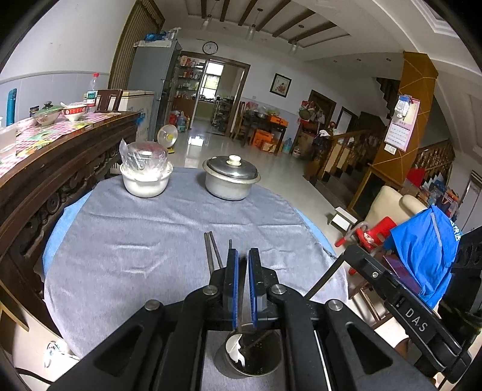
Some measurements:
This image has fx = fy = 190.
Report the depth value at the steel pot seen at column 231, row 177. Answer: 61.6 centimetres.
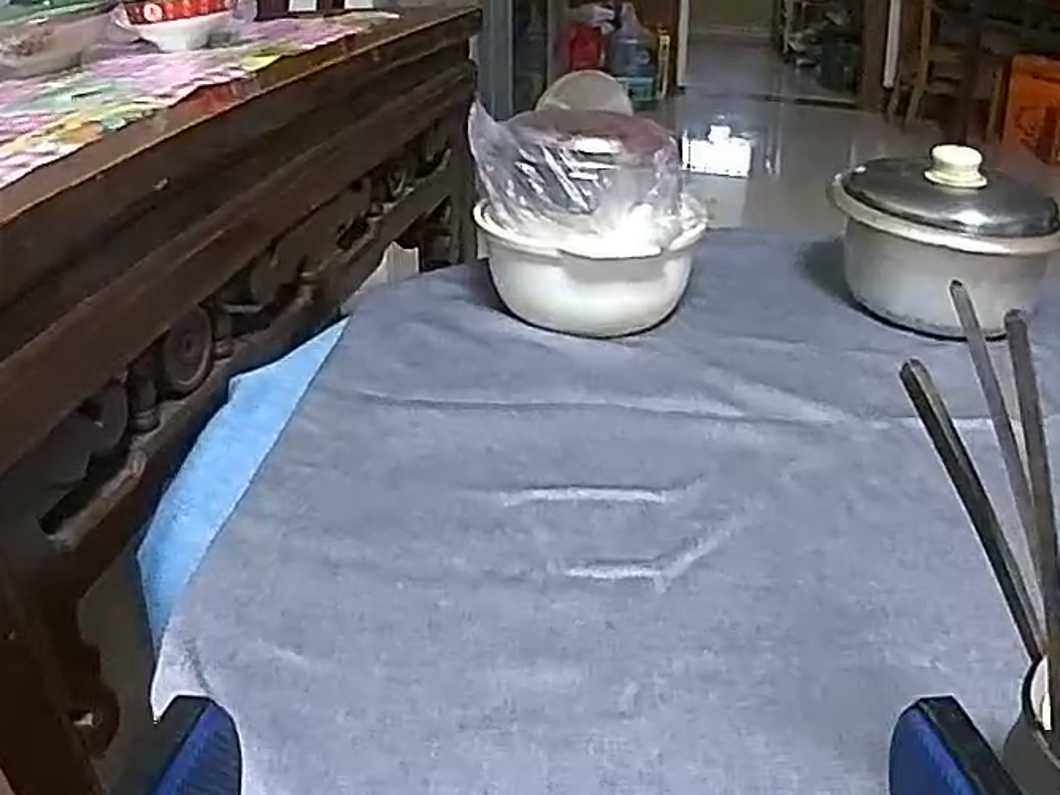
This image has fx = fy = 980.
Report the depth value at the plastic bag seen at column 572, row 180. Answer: 67.8 centimetres.
